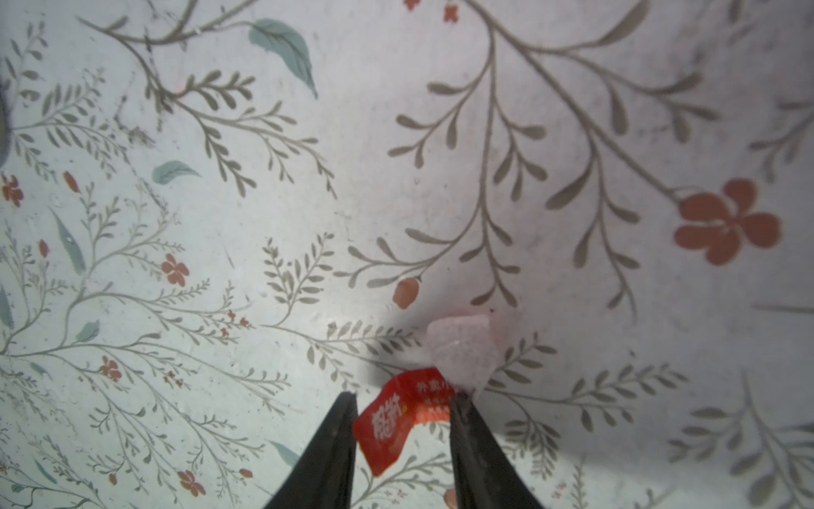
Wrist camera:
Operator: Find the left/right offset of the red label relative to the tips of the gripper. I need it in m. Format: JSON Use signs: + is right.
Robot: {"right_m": 0.002}
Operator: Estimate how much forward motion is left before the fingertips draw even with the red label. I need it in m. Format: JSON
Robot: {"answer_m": 0.006}
